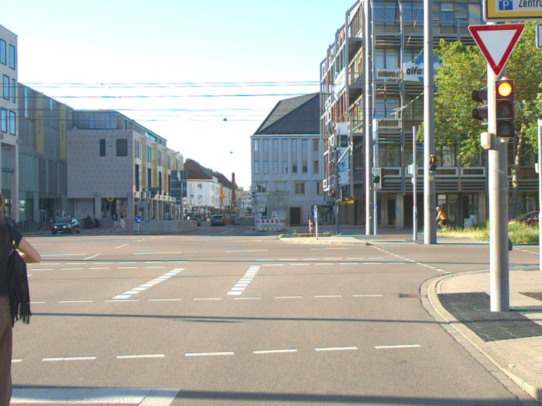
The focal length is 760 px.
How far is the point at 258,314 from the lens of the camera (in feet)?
36.2

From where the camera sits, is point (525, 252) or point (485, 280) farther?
point (525, 252)

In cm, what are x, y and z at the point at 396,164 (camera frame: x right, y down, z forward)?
(1103, -323, 6653)

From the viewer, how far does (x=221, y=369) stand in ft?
24.5

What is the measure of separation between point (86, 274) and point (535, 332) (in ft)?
38.5

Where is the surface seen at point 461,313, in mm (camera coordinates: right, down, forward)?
(2759, 1529, 10842)

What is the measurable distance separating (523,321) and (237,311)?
13.6 feet

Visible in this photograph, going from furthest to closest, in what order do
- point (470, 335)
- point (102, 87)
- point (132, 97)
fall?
point (132, 97) > point (102, 87) > point (470, 335)

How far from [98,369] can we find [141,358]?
22.0 inches

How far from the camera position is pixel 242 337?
9.11m

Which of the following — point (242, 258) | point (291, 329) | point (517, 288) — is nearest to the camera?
point (291, 329)

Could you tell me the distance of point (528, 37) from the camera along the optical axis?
11249 millimetres

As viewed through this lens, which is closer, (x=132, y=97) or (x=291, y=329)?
(x=291, y=329)

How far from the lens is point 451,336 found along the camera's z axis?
9005mm

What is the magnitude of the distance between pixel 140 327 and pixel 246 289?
15.8 feet

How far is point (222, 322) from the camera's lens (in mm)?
10213

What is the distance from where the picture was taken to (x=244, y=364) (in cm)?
751

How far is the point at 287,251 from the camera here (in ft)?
84.2

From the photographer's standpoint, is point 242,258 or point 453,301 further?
point 242,258

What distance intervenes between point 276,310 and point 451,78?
158 ft

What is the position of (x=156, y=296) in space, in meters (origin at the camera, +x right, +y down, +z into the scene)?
(-1.95, 1.53, 13.26)

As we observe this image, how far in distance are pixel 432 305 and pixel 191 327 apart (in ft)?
13.4

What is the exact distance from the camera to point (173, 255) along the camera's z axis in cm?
2456
